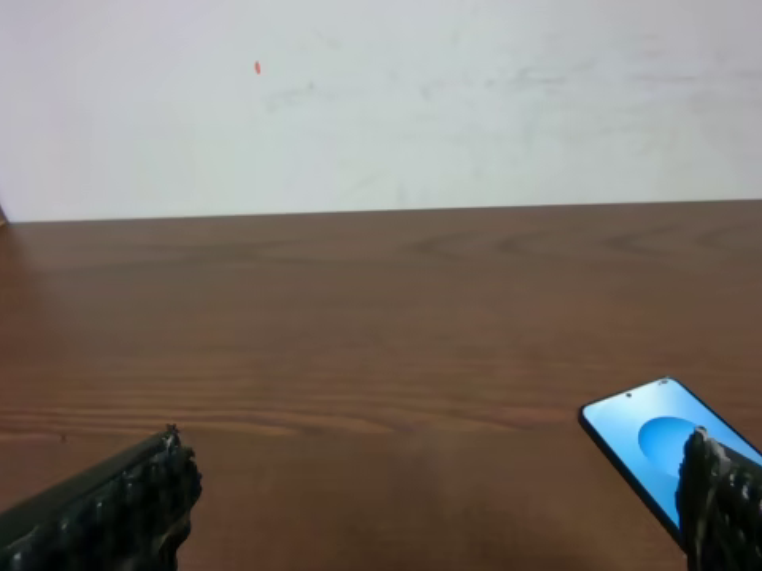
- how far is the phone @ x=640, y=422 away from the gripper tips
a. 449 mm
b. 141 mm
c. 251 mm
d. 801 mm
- c
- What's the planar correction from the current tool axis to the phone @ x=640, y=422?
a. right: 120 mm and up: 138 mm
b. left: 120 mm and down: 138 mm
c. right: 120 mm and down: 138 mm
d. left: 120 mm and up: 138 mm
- c
